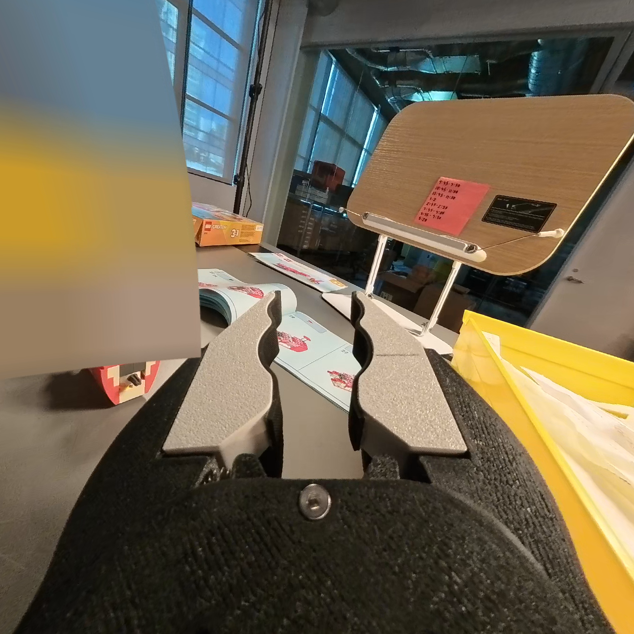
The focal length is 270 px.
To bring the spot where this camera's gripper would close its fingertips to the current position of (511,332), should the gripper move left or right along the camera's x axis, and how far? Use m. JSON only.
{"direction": "right", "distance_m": 0.214}

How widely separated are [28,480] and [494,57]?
427.7 cm

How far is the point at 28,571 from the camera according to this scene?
0.11 meters

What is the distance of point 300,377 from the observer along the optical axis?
26.9 centimetres

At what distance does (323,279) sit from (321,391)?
16.06 inches

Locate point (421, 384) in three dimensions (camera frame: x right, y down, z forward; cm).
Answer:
(3.1, 2.0, 7.9)

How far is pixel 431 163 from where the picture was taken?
1.428ft

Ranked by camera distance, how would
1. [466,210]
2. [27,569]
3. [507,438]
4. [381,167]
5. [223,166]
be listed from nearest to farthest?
[507,438], [27,569], [466,210], [381,167], [223,166]

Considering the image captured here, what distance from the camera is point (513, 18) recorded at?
199.0cm

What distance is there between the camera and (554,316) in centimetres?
314.2

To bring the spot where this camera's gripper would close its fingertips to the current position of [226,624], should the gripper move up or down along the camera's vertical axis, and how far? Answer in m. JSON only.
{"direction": "down", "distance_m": 0.057}

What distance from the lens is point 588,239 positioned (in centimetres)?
289.7

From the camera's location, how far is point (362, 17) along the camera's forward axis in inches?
103.37

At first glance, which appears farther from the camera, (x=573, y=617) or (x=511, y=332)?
(x=511, y=332)

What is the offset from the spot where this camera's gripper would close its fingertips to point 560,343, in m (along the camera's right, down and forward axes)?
(0.256, 0.042, 0.126)

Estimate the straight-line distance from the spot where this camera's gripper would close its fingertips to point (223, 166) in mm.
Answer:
3918

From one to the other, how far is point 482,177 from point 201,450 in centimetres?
47.6

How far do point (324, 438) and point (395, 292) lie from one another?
10.189 ft

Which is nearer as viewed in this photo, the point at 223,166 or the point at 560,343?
the point at 560,343

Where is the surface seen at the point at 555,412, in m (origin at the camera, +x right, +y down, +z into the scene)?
(0.156, 0.062, 0.173)

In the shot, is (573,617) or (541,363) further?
(541,363)

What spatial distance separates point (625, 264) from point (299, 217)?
12.428ft

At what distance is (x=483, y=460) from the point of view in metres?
0.06

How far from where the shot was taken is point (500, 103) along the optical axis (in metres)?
0.39

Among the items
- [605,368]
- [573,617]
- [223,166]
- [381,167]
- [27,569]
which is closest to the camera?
[573,617]

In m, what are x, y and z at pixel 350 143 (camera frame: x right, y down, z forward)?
(0.615, -3.223, 4.931)

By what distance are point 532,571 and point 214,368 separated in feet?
0.27
